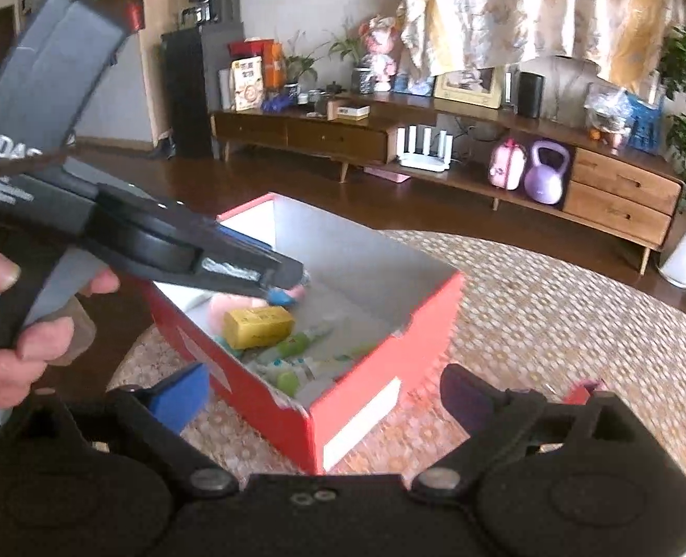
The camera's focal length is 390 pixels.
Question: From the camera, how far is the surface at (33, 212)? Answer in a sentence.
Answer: The surface at (33, 212) is at a depth of 9.0 cm.

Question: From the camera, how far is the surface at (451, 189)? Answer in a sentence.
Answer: The surface at (451, 189) is at a depth of 193.6 cm.

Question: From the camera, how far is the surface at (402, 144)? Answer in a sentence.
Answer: The surface at (402, 144) is at a depth of 177.7 cm.

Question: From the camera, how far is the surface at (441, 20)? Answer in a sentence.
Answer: The surface at (441, 20) is at a depth of 143.6 cm.

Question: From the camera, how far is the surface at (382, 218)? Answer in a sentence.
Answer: The surface at (382, 218) is at a depth of 170.8 cm.

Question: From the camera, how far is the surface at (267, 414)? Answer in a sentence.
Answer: The surface at (267, 414) is at a depth of 27.7 cm.

